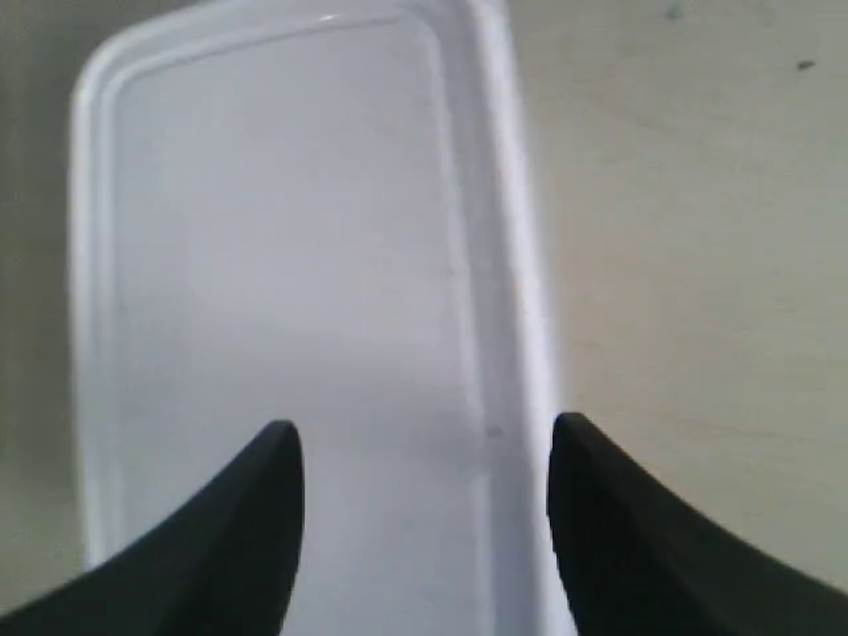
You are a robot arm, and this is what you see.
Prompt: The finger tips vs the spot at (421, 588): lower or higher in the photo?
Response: higher

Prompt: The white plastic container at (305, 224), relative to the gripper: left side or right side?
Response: left

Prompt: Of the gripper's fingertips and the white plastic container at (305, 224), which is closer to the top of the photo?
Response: the white plastic container at (305, 224)

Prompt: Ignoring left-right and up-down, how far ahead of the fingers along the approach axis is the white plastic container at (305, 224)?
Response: 13.6 cm

